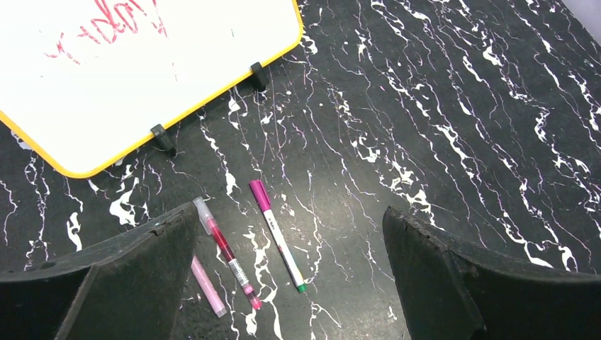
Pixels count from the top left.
right of the claw: the stubby magenta pen cap at pixel (257, 188)?

no

How far ahead along the tool axis is the stubby magenta pen cap at pixel (257, 188) from the TCP?

14.0cm

